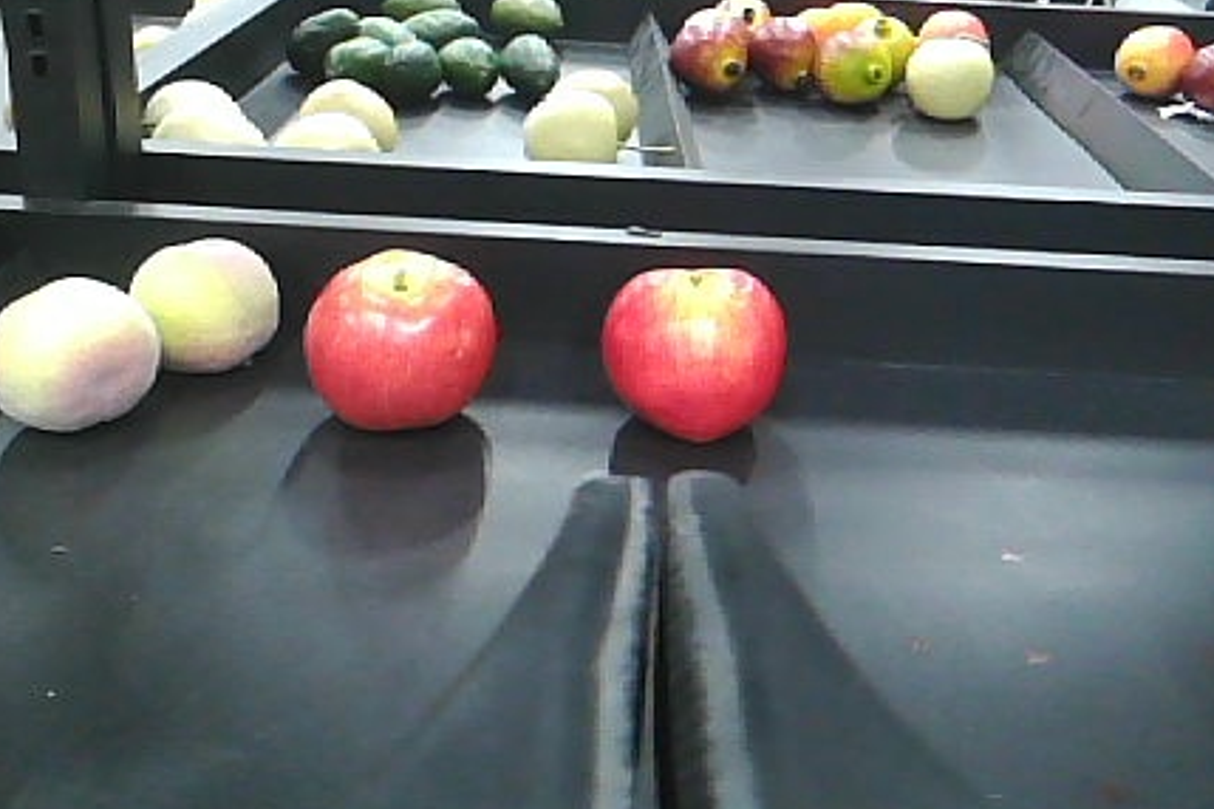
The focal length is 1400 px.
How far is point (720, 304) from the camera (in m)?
0.725
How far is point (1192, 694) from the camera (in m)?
0.567
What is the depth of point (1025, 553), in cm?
66.0
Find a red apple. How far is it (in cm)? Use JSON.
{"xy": [691, 338], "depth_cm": 71.0}
